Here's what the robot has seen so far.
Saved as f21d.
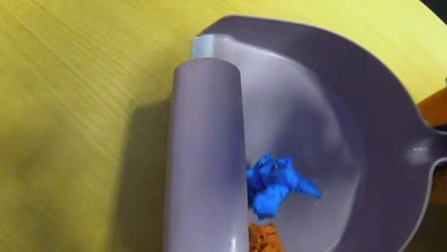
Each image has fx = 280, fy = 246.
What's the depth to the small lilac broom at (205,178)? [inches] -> 4.3
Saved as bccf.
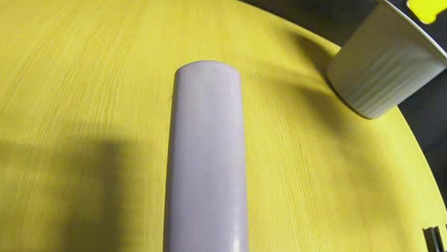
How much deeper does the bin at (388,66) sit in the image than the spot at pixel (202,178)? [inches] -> 15.5
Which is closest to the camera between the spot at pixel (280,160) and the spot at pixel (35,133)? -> spot at pixel (35,133)
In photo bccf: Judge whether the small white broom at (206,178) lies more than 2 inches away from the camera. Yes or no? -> Yes
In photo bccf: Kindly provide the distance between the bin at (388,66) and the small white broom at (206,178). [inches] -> 22.3
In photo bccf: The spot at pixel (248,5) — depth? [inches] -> 28.2
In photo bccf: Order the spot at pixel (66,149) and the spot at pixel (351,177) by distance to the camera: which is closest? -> spot at pixel (66,149)
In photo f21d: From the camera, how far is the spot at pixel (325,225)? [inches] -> 7.0
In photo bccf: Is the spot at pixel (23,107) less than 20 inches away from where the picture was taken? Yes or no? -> Yes
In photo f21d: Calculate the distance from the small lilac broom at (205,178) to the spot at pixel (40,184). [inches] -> 5.2
